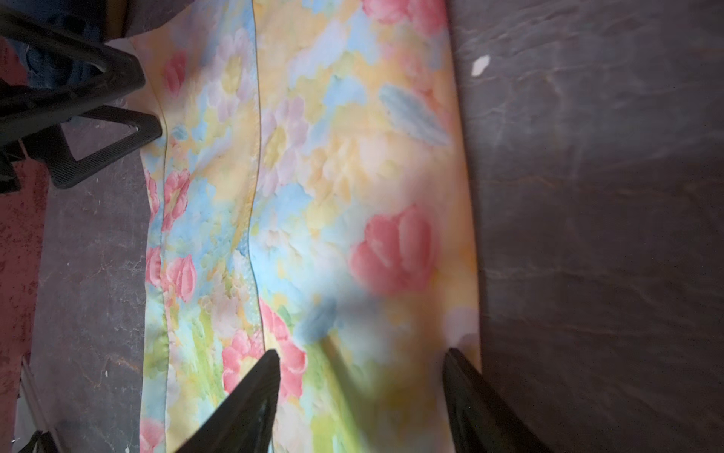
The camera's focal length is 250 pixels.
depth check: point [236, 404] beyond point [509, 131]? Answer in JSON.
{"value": false}

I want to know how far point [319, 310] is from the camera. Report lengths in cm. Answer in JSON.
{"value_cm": 10.3}

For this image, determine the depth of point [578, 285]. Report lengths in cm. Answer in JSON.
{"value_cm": 8.2}

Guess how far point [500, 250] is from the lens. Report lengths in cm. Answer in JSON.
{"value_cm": 9.4}

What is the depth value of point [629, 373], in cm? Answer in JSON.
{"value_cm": 7.6}

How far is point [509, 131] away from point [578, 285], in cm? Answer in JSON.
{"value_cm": 5.4}

